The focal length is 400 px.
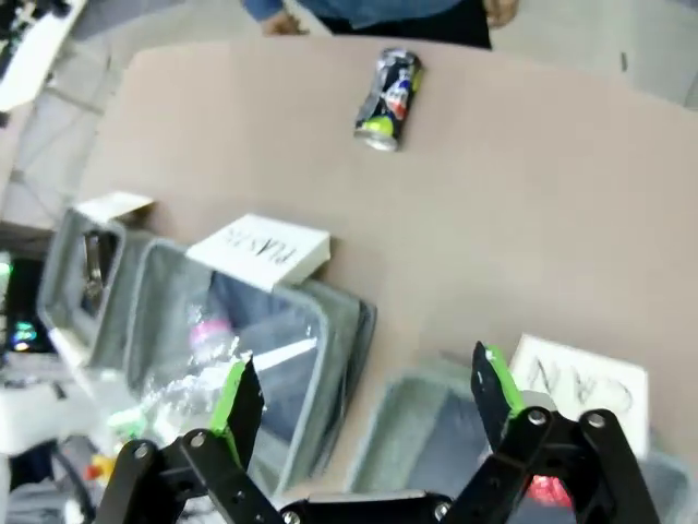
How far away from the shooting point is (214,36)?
189.1cm

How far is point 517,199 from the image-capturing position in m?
0.373

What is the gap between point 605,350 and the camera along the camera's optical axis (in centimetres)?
31.9

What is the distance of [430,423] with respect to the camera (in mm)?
373

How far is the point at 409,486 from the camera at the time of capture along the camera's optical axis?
0.375 metres

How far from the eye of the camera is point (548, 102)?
36.6cm

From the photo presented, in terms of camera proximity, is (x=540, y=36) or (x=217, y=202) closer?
(x=217, y=202)

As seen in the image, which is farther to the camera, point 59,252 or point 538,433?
point 59,252

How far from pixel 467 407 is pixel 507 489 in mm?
312

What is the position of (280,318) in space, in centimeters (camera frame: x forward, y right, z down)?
(46.2, -8.1, 5.6)

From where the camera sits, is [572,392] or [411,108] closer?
[572,392]

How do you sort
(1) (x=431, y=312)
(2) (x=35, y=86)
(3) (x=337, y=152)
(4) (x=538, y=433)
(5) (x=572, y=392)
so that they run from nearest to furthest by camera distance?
(4) (x=538, y=433)
(5) (x=572, y=392)
(1) (x=431, y=312)
(3) (x=337, y=152)
(2) (x=35, y=86)

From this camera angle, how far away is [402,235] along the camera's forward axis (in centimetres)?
42.2

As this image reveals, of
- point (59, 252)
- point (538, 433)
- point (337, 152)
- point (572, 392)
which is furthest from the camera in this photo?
point (59, 252)

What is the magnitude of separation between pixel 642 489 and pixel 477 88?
430 mm

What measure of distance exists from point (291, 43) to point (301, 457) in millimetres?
552

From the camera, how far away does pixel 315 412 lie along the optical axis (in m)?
0.353

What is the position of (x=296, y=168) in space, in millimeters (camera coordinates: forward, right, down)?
(493, -68, -129)

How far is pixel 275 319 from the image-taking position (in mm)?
465

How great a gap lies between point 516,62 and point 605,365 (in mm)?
334

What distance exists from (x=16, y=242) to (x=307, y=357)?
1.853 meters

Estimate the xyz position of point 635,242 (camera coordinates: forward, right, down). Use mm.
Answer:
(316, 277, -27)

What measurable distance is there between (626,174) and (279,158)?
41.5 cm
